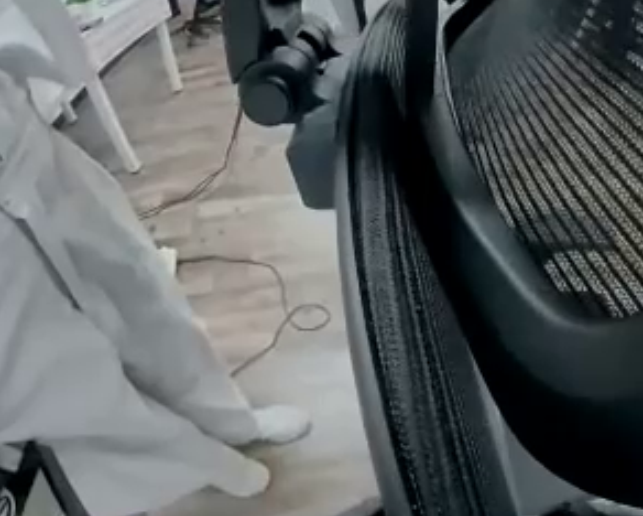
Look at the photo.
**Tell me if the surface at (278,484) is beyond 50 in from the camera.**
no

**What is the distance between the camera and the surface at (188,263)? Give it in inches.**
I'd say 52 in.

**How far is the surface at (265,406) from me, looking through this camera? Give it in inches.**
About 38 in from the camera.

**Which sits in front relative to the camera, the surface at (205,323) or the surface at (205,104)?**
The surface at (205,323), it seems.

